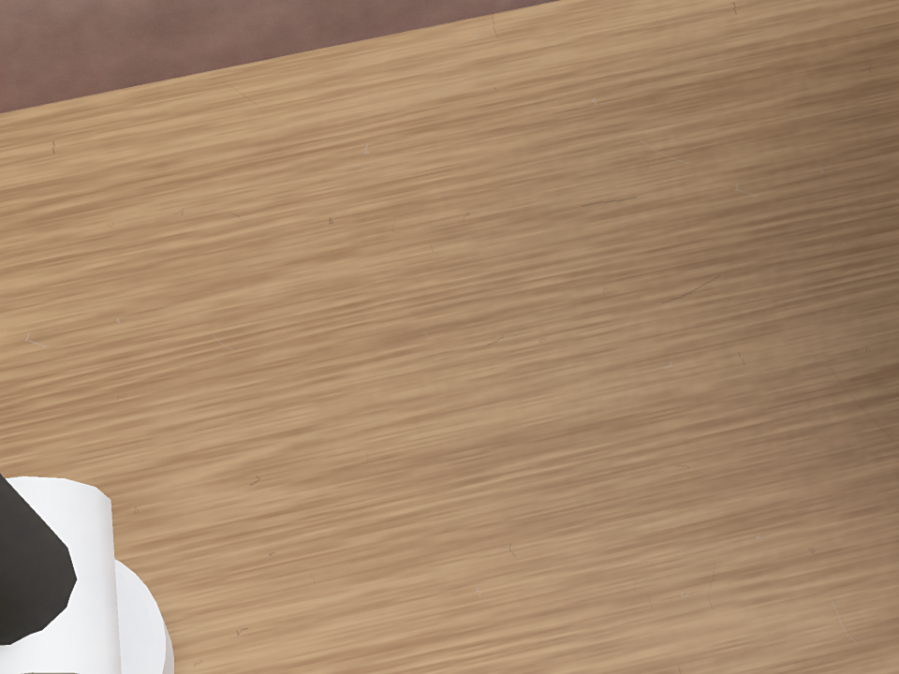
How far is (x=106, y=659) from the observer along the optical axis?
0.752 metres

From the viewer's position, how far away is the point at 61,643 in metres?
0.740

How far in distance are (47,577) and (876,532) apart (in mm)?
341

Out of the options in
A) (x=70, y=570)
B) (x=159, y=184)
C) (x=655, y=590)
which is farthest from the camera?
(x=159, y=184)

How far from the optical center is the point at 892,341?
915 mm

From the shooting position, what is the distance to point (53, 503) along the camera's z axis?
762 mm

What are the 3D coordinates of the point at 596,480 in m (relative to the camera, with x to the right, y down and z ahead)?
(0.059, 0.058, 0.890)

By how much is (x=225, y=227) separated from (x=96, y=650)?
24.5 cm

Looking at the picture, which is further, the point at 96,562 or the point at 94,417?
the point at 94,417

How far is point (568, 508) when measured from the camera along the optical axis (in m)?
0.885

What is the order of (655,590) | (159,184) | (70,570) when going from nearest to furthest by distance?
(70,570) → (655,590) → (159,184)

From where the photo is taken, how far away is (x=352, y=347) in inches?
36.03

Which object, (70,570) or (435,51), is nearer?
(70,570)

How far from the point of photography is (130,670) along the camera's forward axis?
822 mm

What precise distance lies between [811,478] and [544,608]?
12.2 centimetres

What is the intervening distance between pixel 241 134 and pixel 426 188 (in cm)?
8.5

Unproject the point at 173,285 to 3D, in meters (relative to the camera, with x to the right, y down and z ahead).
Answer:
(-0.116, -0.022, 0.928)

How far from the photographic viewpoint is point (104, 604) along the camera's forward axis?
0.762 meters

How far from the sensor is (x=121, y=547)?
87.9 cm

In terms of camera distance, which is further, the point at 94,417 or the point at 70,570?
the point at 94,417

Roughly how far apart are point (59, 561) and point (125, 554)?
0.467 ft

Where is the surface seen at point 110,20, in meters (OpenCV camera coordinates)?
(-0.170, -0.158, 1.097)
